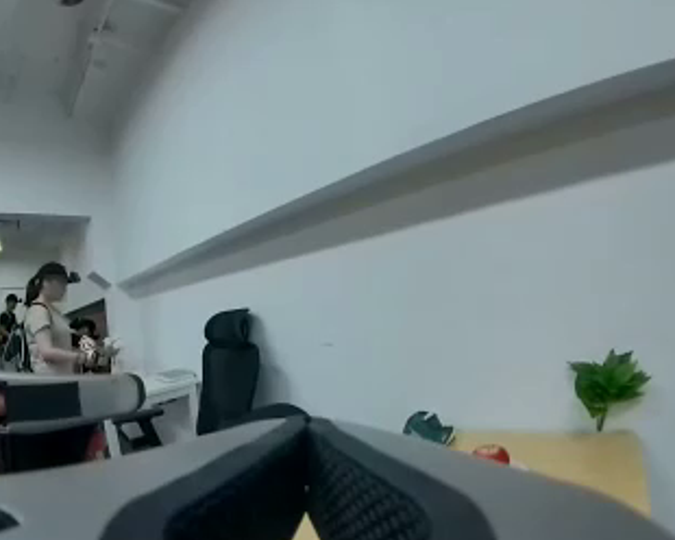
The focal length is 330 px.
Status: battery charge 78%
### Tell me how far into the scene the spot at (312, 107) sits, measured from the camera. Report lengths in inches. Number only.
39.5

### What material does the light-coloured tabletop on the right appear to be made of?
Wood or wood-effect board

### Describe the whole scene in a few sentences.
A gripper's grey and black jaws fill the bottom of the view in a room with a large pale wall and a long ledge running across it. On the right, a light wooden tabletop has a red round object on it, with a dark green object and a leafy green plant nearby. On the left there is a black high-backed chair, a white desk, and a person in a dark cap, with others further back.

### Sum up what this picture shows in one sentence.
It is a gripper's view of an indoor workspace with a light tabletop, a green plant, a black chair and people in the background on the left.

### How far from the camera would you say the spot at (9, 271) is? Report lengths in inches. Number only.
169.8

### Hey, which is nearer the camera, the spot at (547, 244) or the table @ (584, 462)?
table @ (584, 462)

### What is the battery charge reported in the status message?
The battery charge is 78%.

